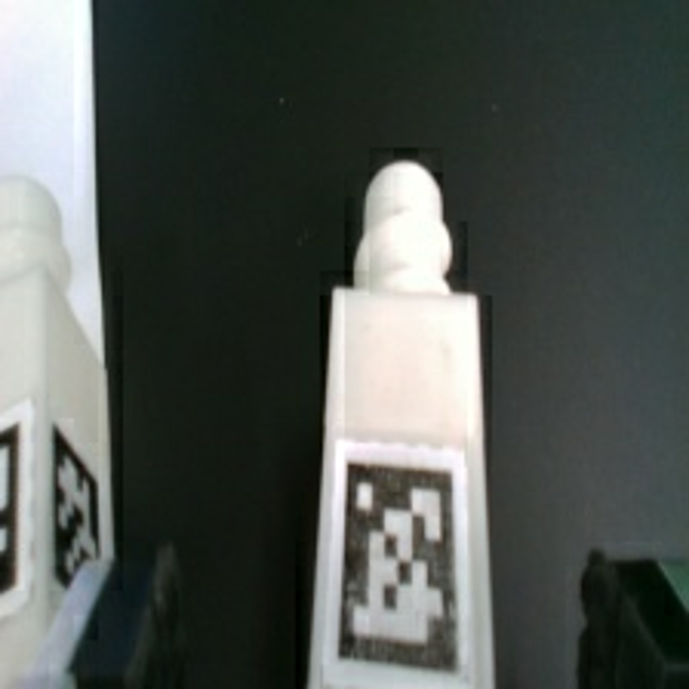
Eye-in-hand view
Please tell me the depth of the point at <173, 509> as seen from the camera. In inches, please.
about 4.9 in
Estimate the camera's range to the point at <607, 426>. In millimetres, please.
about 124 mm
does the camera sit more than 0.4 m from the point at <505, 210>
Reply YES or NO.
NO
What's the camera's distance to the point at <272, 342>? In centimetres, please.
about 13.7 cm
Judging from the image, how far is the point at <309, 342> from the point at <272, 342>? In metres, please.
about 0.010 m
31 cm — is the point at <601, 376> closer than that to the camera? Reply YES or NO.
YES
